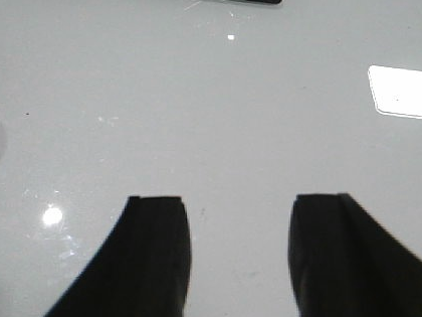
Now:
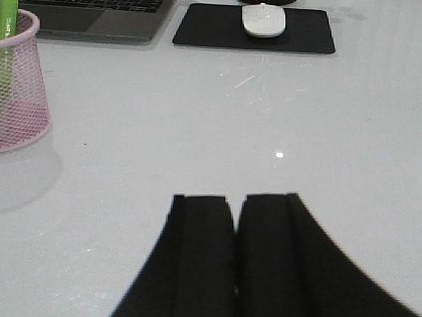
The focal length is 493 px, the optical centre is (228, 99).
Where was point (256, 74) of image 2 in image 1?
[202, 27]
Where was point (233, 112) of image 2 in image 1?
[177, 74]
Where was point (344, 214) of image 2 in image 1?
[272, 192]
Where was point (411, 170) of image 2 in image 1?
[337, 143]
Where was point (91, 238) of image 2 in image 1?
[40, 220]
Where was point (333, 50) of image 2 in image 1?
[279, 0]
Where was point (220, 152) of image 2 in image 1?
[163, 123]
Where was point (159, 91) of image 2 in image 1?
[103, 46]
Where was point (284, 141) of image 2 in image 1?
[225, 110]
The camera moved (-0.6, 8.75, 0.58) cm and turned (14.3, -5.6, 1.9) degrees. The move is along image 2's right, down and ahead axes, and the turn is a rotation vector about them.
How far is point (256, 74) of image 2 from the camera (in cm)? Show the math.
In image 1: (202, 27)
Lens distortion: small
With the camera's turn undone = (202, 27) rotated by (-14.3, 5.6, -1.9) degrees = (250, 151)
Disparity in y = 151 - 74 = 77 px
Pixels from centre = 151 - 99 = 52 px
Depth = (focal length * move down - pixels from centre * move ahead) / disparity = (493 * 8.75 - 52 * 0.58) / 77 = (4313.75 - 30.16) / 77 = 4283.59 / 77 = 55.6 cm
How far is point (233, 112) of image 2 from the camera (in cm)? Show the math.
In image 1: (177, 74)
Lens distortion: small
With the camera's turn undone = (177, 74) rotated by (-14.3, 5.6, -1.9) degrees = (226, 199)
Disparity in y = 199 - 112 = 87 px
Pixels from centre = 199 - 99 = 100 px
Depth = (focal length * move down - pixels from centre * move ahead) / disparity = (493 * 8.75 - 100 * 0.58) / 87 = (4313.75 - 58) / 87 = 4255.75 / 87 = 48.9 cm
